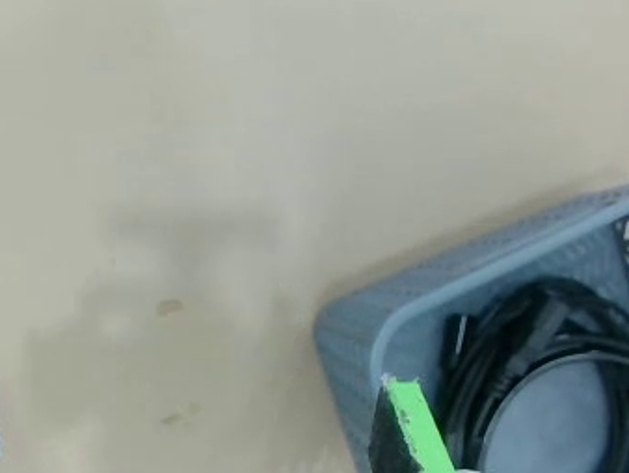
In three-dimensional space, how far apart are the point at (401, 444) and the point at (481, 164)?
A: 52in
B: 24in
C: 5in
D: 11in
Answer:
D: 11in
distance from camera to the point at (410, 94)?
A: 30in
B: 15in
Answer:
B: 15in
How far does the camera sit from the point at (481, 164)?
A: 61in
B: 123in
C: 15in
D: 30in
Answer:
C: 15in
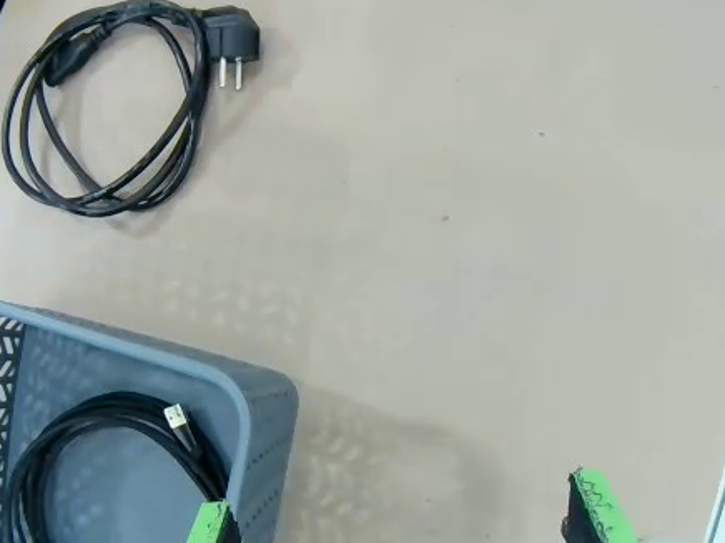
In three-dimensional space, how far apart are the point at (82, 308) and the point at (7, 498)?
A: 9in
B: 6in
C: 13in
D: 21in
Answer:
B: 6in
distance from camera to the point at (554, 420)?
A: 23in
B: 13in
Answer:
B: 13in
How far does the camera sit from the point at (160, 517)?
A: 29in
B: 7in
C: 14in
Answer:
C: 14in
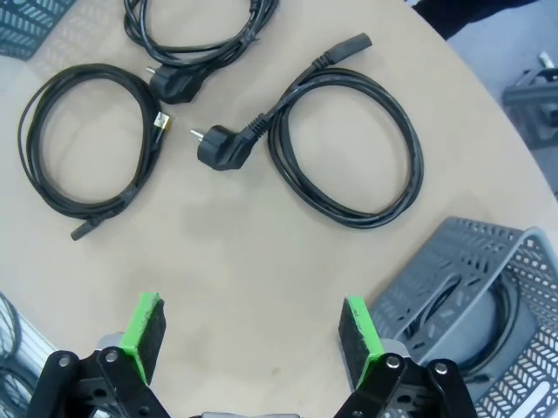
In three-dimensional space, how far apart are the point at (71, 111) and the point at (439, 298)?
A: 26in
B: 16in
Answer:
B: 16in
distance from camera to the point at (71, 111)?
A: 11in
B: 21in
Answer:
A: 11in
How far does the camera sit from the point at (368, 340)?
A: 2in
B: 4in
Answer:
B: 4in
